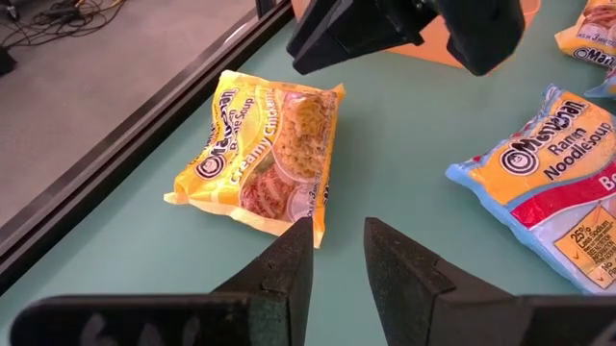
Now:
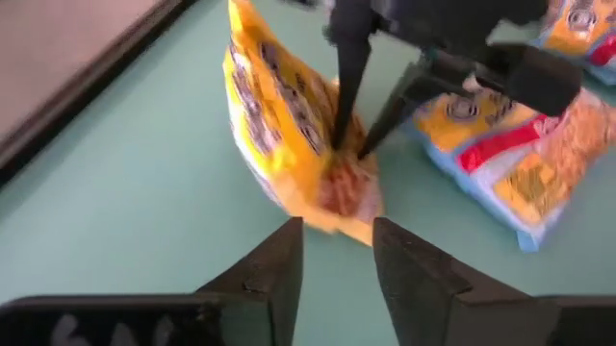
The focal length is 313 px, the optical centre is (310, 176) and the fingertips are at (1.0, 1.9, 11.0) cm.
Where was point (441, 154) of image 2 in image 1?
[495, 204]
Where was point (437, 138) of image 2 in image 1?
[491, 188]
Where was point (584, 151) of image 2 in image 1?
out of view
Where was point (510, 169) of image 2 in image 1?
[575, 226]
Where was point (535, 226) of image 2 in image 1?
[604, 287]
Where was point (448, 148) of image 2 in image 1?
[504, 199]
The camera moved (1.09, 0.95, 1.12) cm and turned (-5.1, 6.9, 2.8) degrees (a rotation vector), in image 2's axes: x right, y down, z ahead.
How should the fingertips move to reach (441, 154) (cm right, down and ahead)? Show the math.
In image 1: (495, 204)
Lens distortion: small
With the camera's turn undone = (495, 204) rotated by (5.1, -6.9, -2.8) degrees = (447, 168)
Parallax in y = 168 - 154 = 14 px
Pixels from centre = 168 - 176 = -8 px
Depth = (focal length * move down - pixels from centre * move ahead) / parallax = (313 * 0.95 - (-8) * 1.12) / 14 = (297.35 - (-8.96)) / 14 = 306.31 / 14 = 21.9 cm
Right of the camera = (x - centre x) * depth / focal length = (441 - 310) * 21.9 / 313 = 9.2 cm
Down from the camera = (y - centre y) * depth / focal length = (154 - 176) * 21.9 / 313 = -1.5 cm
From the fingertips = (right, down, depth) - fingertips = (9.2, -1.5, 21.9) - (1.0, 1.9, 11.0) = (8.2, -3.4, 10.9) cm
Between the fingers? no
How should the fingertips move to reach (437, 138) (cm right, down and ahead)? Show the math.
In image 1: (491, 188)
Lens distortion: small
With the camera's turn undone = (491, 188) rotated by (5.1, -6.9, -2.8) degrees = (444, 153)
Parallax in y = 153 - 138 = 15 px
Pixels from centre = 153 - 176 = -23 px
Depth = (focal length * move down - pixels from centre * move ahead) / parallax = (313 * 0.95 - (-23) * 1.12) / 15 = (297.35 - (-25.76)) / 15 = 323.11 / 15 = 21.5 cm
Right of the camera = (x - centre x) * depth / focal length = (437 - 310) * 21.5 / 313 = 8.7 cm
Down from the camera = (y - centre y) * depth / focal length = (138 - 176) * 21.5 / 313 = -2.6 cm
From the fingertips = (right, down, depth) - fingertips = (8.7, -2.6, 21.5) - (1.0, 1.9, 11.0) = (7.7, -4.5, 10.5) cm
Between the fingers? no
